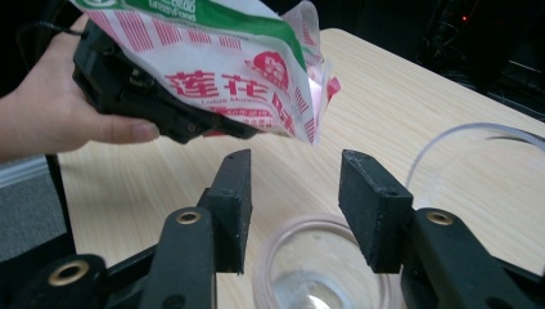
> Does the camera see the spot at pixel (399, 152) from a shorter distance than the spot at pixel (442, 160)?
Nope
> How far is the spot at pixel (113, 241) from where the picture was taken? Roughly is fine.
26 centimeters
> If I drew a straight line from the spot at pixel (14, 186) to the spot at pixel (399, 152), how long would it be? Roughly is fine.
134 centimeters
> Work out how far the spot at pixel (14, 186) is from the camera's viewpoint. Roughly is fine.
105 centimeters
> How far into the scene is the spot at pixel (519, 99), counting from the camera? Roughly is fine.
155 centimeters
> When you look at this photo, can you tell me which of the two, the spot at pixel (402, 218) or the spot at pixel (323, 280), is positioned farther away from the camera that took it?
The spot at pixel (323, 280)
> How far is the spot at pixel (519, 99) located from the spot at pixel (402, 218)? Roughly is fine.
203 centimeters
